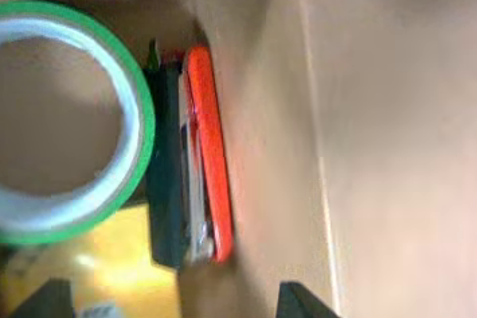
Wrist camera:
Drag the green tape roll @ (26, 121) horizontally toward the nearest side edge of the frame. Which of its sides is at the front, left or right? left
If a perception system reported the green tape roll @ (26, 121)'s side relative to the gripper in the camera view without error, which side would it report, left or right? left
